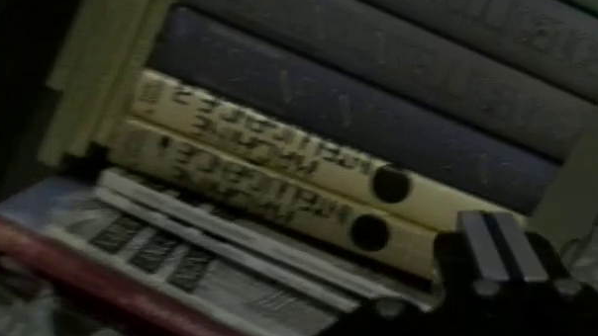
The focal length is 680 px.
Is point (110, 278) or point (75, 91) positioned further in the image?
point (75, 91)

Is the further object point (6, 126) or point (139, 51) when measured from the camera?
point (6, 126)

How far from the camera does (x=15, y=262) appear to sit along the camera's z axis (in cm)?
34.6

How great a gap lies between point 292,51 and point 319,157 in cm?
6.1

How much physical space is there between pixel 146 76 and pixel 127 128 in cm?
3.1

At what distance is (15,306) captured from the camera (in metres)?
0.339

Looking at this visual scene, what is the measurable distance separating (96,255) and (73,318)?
1.27 inches

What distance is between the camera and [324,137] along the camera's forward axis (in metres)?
0.385

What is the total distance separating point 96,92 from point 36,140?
0.177 metres

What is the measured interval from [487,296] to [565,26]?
0.280 m

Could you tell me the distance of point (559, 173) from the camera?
0.366m

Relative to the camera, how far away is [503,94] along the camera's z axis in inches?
14.49

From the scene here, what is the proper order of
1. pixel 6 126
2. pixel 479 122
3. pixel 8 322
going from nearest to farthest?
1. pixel 8 322
2. pixel 479 122
3. pixel 6 126

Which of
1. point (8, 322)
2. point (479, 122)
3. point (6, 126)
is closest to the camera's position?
point (8, 322)

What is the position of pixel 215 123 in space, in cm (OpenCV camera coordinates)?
(-4.6, -2.5, 38.4)

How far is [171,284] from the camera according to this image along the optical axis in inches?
13.47

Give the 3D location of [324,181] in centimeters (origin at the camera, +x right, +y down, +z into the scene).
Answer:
(1.5, 0.8, 38.4)

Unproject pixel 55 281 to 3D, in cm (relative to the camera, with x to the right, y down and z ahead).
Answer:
(-11.8, 5.6, 34.5)

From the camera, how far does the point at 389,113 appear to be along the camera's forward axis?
37.6 cm

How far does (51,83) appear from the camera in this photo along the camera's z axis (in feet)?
1.288

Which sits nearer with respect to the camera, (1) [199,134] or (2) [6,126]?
(1) [199,134]

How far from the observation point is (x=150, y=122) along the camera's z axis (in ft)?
1.274

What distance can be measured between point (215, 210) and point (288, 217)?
0.136ft
